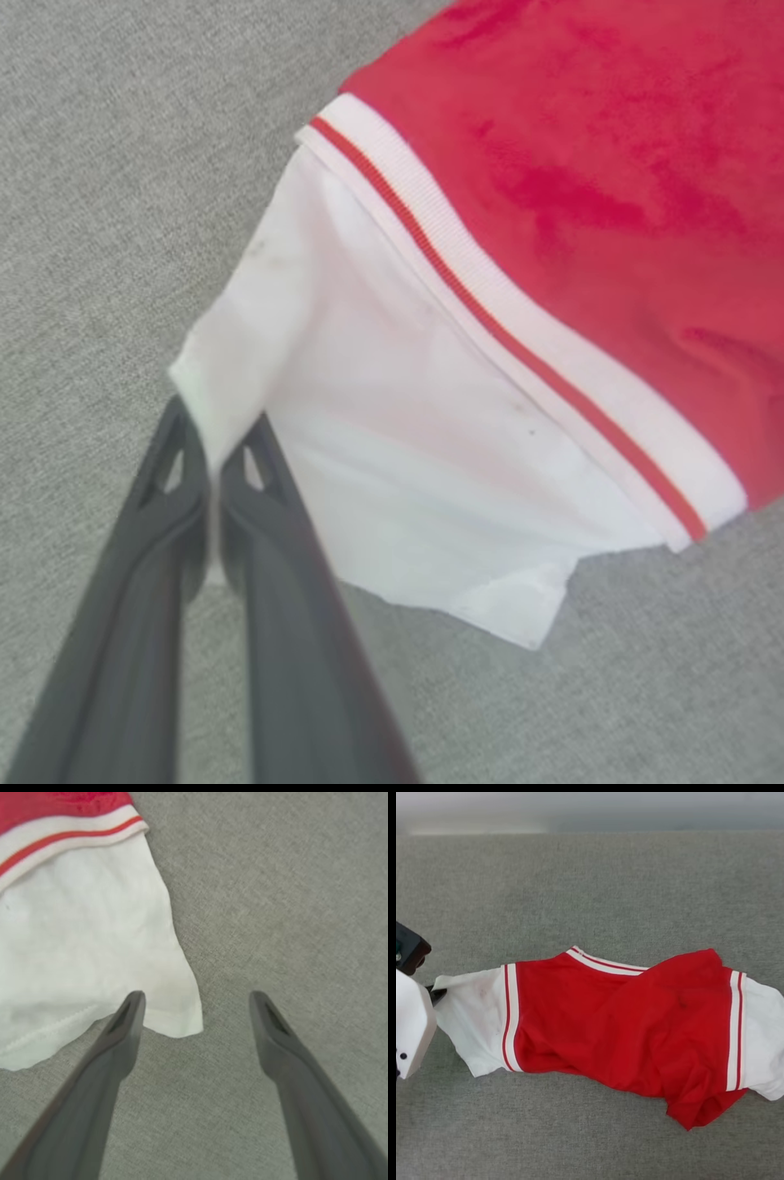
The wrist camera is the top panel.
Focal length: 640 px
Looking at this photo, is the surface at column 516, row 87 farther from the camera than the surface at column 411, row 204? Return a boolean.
True

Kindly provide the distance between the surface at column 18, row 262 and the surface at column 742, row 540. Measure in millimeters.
About 211 millimeters, straight-line.

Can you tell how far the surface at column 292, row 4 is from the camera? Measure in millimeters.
It's 182 millimeters away.

